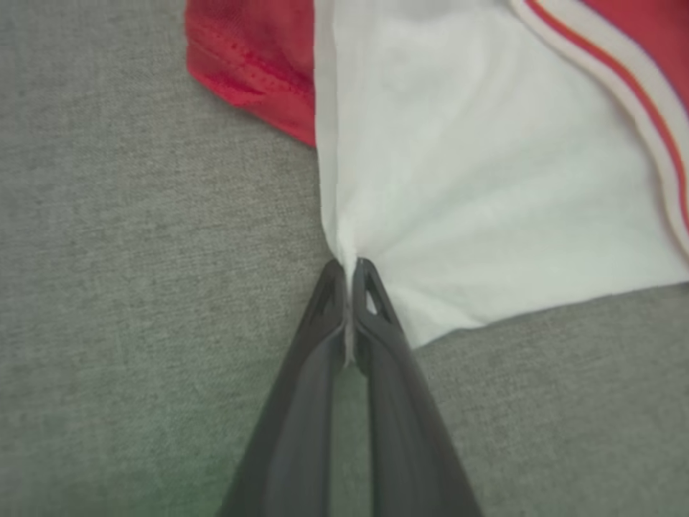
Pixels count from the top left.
1. Could you estimate how far the surface at (512, 499) is from the camera?
That's 3.7 in.
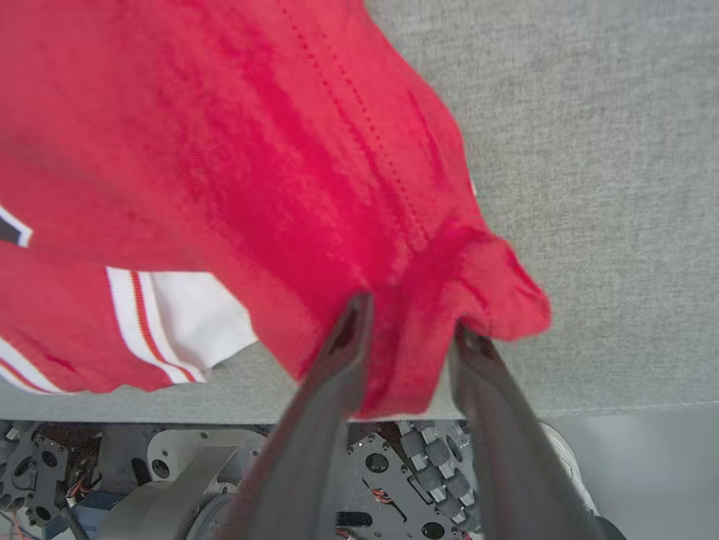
2. Could you estimate how far the surface at (542, 139) is from the camera?
That's 4.0 in.
